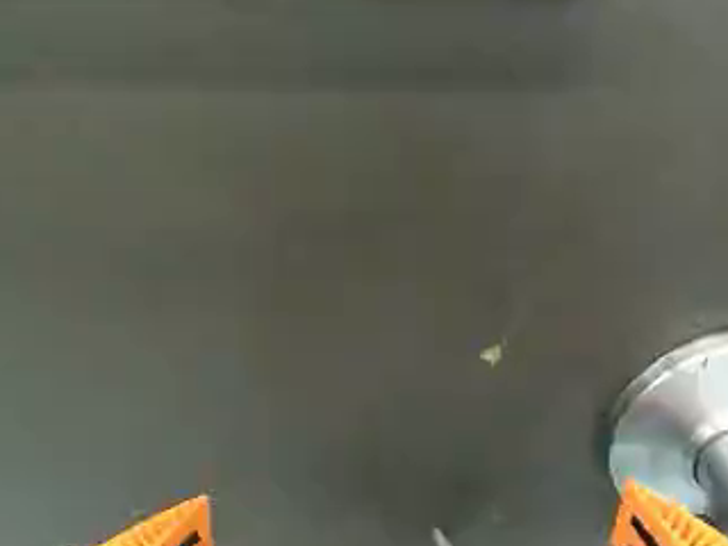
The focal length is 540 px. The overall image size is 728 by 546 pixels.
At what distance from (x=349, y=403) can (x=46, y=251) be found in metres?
0.117

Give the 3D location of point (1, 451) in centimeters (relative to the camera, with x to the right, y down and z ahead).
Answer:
(-15.0, 7.4, 22.3)

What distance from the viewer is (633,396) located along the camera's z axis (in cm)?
19.3

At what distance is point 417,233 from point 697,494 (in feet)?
0.474

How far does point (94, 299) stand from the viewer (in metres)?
0.200

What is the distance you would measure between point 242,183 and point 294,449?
0.104m

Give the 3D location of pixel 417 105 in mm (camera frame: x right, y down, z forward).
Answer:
(16, -48, 174)

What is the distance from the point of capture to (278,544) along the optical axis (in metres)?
0.232

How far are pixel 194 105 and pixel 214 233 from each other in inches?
1.49

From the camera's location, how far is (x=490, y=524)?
22.1cm

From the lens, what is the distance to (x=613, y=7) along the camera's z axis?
16.2 cm

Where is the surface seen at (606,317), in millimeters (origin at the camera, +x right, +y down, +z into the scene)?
(86, 16, 190)

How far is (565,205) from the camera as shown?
0.588 feet

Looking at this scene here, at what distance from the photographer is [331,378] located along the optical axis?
205 mm

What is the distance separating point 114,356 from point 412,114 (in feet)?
0.449

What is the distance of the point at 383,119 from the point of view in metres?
0.176

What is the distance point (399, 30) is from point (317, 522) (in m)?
0.189

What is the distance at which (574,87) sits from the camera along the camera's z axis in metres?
0.168
